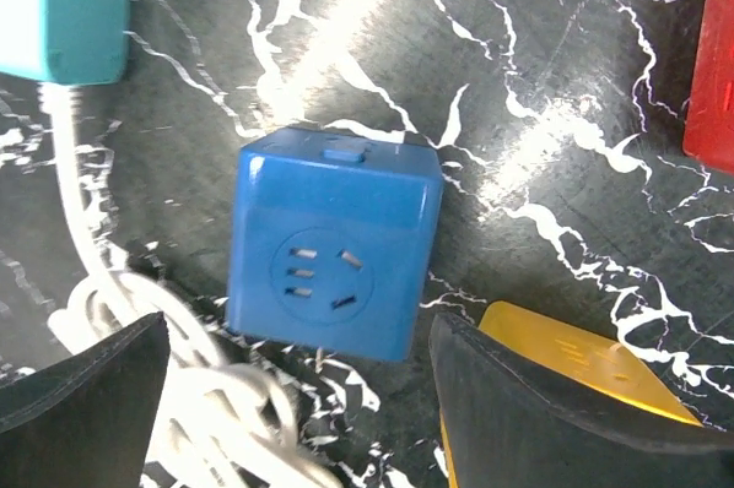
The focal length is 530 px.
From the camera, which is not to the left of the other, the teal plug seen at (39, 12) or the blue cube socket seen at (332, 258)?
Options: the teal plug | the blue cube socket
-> the blue cube socket
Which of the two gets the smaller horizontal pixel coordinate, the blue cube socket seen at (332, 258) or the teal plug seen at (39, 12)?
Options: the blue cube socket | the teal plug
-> the teal plug
